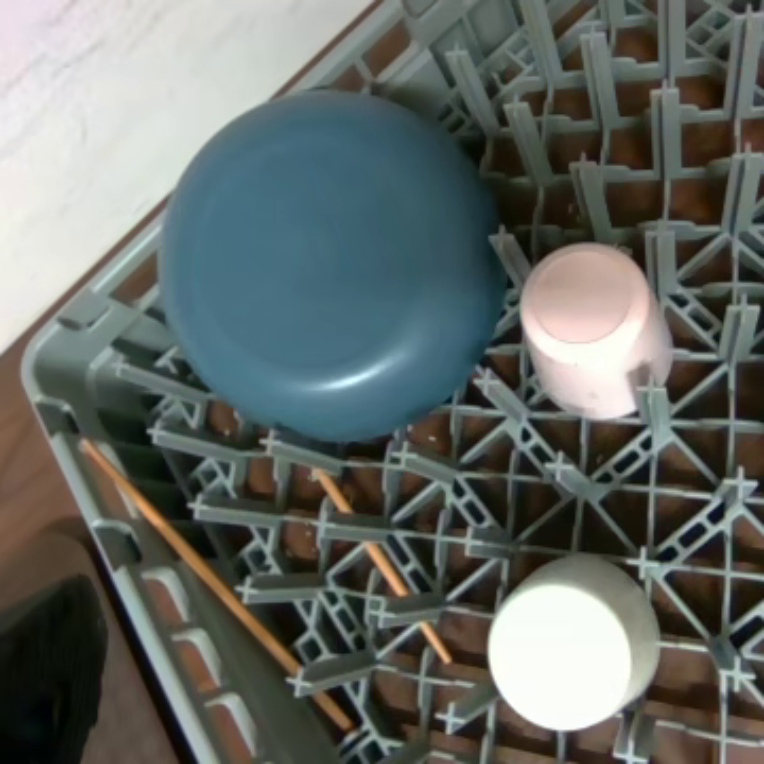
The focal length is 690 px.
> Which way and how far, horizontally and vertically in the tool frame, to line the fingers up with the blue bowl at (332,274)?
left 52 mm, then down 27 mm
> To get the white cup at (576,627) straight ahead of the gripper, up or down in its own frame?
down
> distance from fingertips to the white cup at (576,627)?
198 mm
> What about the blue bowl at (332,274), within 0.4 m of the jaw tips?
yes
